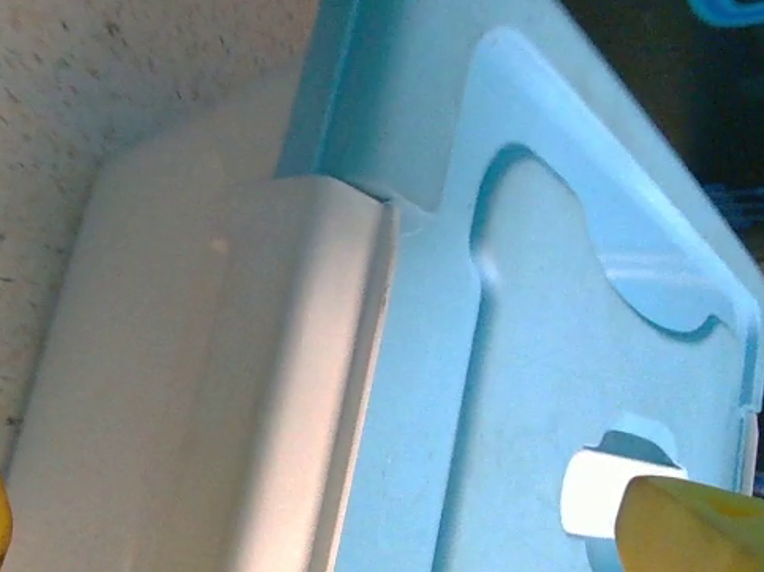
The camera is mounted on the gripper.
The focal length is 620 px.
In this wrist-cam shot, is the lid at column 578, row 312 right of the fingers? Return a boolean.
True

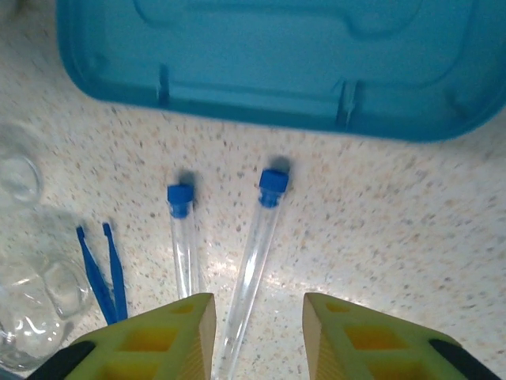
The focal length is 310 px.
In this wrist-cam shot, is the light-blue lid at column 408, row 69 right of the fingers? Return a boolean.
True

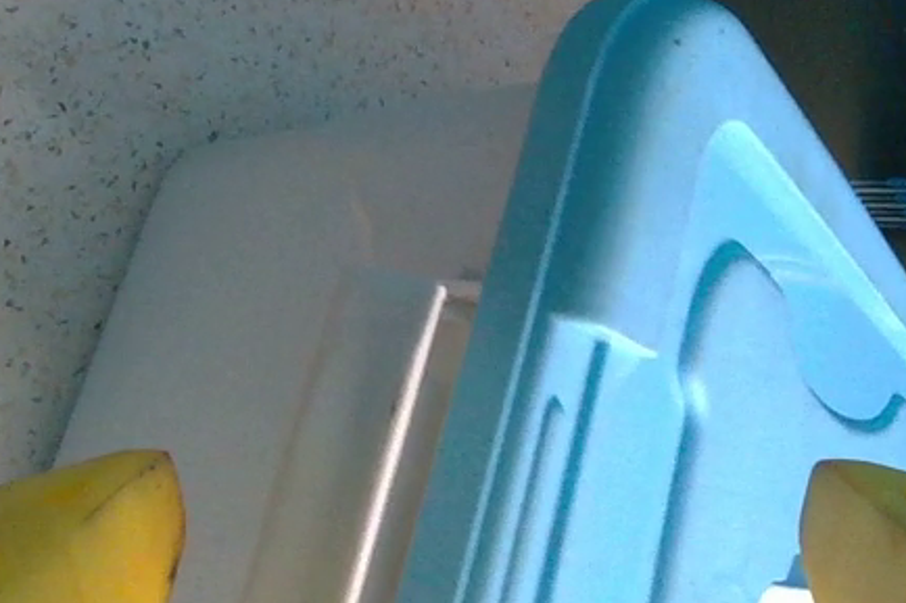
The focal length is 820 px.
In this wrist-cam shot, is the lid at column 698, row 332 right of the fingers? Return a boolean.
True

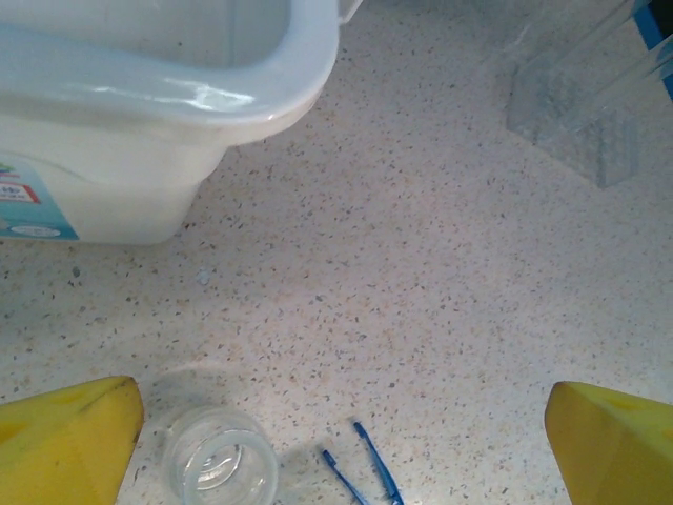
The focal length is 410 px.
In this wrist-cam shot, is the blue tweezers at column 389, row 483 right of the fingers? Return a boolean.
True

